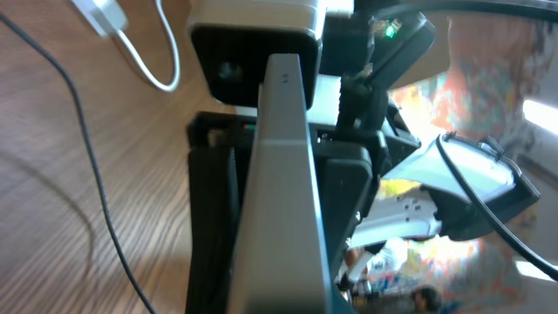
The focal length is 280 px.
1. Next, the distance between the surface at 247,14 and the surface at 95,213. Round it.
11 inches.
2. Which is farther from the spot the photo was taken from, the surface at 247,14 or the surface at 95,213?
The surface at 95,213.
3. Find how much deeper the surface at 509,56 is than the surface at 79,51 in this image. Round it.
74 inches.
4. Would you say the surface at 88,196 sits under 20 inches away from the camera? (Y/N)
Y.
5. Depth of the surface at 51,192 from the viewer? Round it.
10 inches.
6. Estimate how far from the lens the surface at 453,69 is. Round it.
89 inches.
